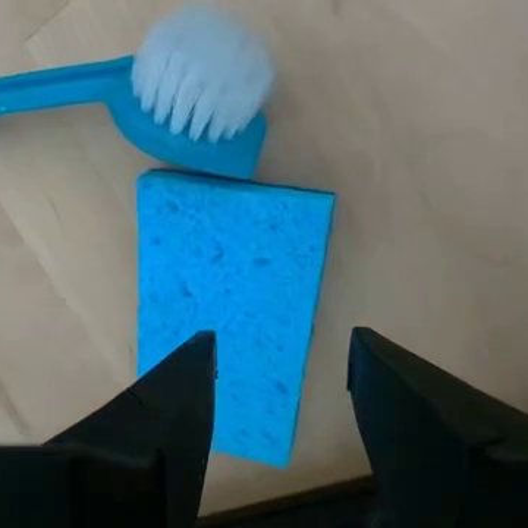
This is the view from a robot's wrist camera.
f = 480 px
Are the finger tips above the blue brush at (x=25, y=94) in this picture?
no
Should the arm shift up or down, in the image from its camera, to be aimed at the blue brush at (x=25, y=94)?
up
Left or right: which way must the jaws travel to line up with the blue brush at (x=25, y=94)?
left
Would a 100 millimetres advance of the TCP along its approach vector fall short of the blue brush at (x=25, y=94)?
no
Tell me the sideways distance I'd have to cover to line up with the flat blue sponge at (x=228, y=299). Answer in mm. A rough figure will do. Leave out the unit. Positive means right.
-12
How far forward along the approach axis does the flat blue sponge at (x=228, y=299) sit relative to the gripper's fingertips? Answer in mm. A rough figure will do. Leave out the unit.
52
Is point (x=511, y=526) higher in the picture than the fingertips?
no
